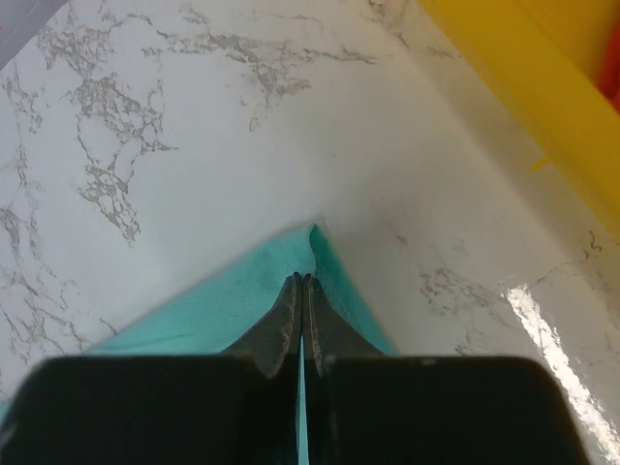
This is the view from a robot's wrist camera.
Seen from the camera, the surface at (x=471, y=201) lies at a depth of 0.140m.
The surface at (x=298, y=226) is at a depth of 0.163m.
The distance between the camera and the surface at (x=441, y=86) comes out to 0.143m.
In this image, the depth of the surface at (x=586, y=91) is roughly 0.075m.
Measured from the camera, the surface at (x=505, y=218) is 0.136m away.
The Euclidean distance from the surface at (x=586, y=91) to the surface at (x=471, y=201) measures 0.067m.
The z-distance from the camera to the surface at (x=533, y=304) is 0.134m.
